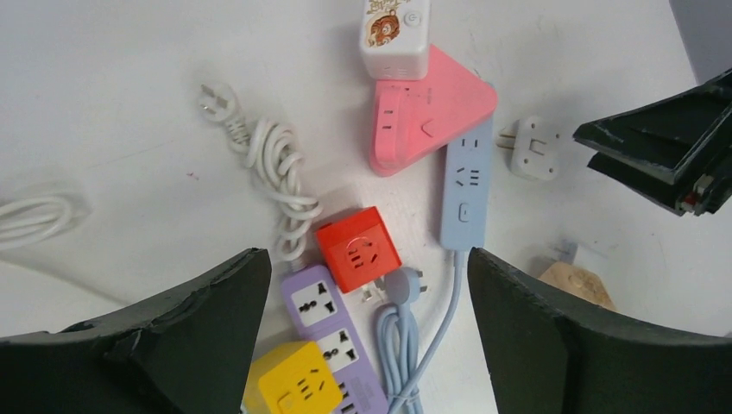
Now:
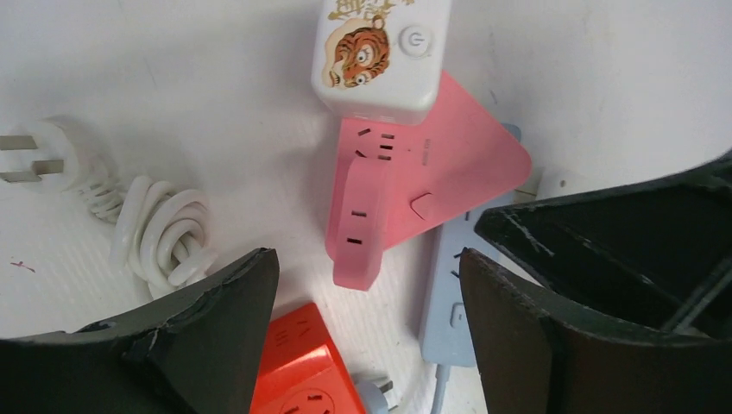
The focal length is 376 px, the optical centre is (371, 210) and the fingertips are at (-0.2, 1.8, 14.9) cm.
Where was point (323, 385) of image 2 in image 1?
[373, 237]
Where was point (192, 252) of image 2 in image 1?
[289, 154]
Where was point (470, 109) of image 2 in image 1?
[455, 67]
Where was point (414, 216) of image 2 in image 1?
[425, 135]
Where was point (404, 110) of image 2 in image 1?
[409, 56]
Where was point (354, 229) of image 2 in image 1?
[384, 137]
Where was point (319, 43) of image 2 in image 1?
[362, 26]
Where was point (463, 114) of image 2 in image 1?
[451, 71]
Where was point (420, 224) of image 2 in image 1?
[430, 140]
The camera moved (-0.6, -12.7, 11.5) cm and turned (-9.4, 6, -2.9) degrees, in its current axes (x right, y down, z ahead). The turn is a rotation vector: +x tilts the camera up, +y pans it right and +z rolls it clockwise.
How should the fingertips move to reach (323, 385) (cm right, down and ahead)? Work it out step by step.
Same point in image 1: (373, 237)
Lens distortion: small
Without the rotation = (373, 237) rotated by (9.4, -6, 2.9) degrees = (334, 174)
Disparity in y = 174 - 385 = -211 px
Pixels from centre = 174 - 210 = -36 px
Depth = (focal length * move down - pixels from centre * move ahead) / disparity = (376 * (-12.7) - (-36) * 11.5) / (-211) = (-4775.2 - (-414)) / (-211) = -4361.2 / (-211) = 20.7 cm
Right of the camera = (x - centre x) * depth / focal length = (323 - 371) * 20.7 / 376 = -2.6 cm
Down from the camera = (y - centre y) * depth / focal length = (385 - 210) * 20.7 / 376 = 9.6 cm
From the fingertips = (right, down, depth) - fingertips = (-2.6, 9.6, 20.7) - (-0.2, 1.8, 14.9) = (-2.4, 7.8, 5.8) cm
Between the fingers? no
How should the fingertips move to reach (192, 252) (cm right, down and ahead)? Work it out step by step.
Same point in image 1: (289, 154)
Lens distortion: small
Without the rotation = (289, 154) rotated by (9.4, -6, 2.9) degrees = (247, 81)
Disparity in y = 81 - 252 = -171 px
Pixels from centre = 81 - 210 = -129 px
Depth = (focal length * move down - pixels from centre * move ahead) / disparity = (376 * (-12.7) - (-129) * 11.5) / (-171) = (-4775.2 - (-1483.5)) / (-171) = -3291.7 / (-171) = 19.2 cm
Right of the camera = (x - centre x) * depth / focal length = (192 - 371) * 19.2 / 376 = -9.1 cm
Down from the camera = (y - centre y) * depth / focal length = (252 - 210) * 19.2 / 376 = 2.1 cm
From the fingertips = (right, down, depth) - fingertips = (-9.1, 2.1, 19.2) - (-0.2, 1.8, 14.9) = (-8.9, 0.3, 4.3) cm
Between the fingers? no
